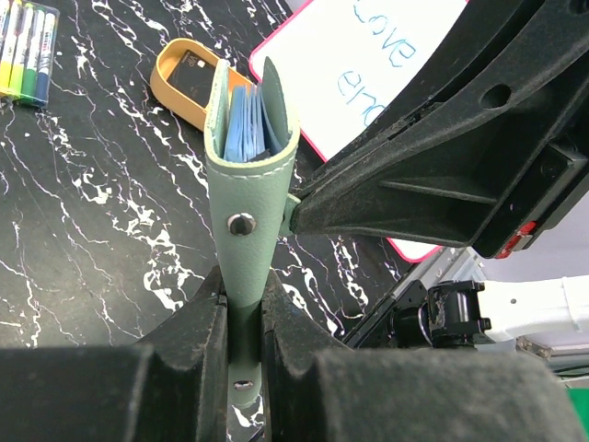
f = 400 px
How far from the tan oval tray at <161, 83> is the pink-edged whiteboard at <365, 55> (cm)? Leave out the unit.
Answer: 31
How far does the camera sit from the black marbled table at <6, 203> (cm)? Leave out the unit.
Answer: 37
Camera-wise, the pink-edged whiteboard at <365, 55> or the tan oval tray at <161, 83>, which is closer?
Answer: tan oval tray
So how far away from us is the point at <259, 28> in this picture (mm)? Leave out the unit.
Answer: 703
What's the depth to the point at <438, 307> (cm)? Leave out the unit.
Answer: 53
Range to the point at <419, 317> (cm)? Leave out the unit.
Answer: 57
